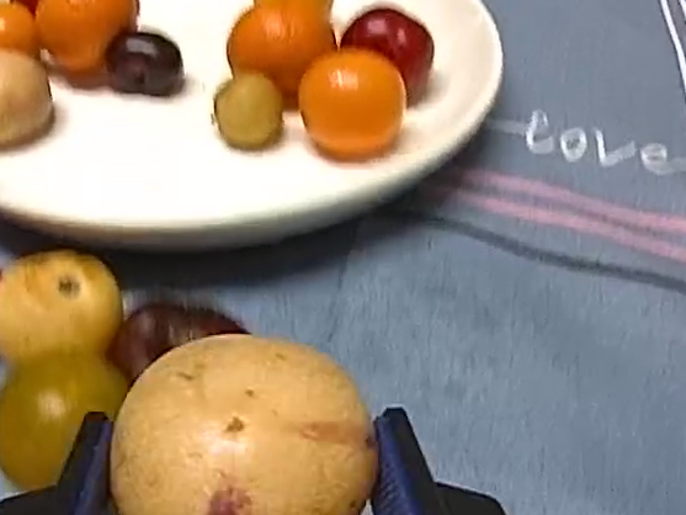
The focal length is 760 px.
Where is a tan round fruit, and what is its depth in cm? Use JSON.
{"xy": [243, 450], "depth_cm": 10.0}
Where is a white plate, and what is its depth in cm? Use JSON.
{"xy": [126, 173], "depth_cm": 28.2}
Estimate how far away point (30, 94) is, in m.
0.281
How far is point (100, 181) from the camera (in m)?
0.278
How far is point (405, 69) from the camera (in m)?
0.289
